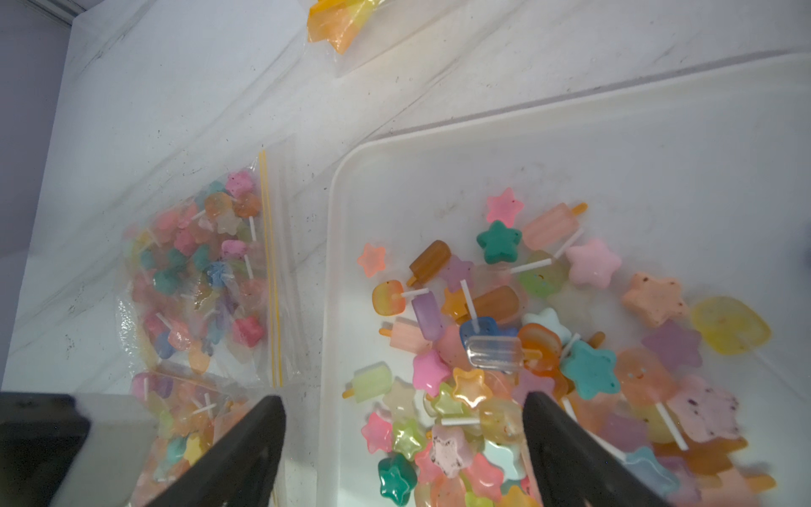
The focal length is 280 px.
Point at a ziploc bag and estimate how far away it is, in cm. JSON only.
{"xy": [206, 312], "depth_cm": 24.2}
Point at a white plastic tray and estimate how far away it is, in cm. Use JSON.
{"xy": [682, 157], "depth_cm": 14.2}
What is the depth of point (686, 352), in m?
0.131
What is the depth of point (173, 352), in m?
0.254
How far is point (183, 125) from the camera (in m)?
0.313
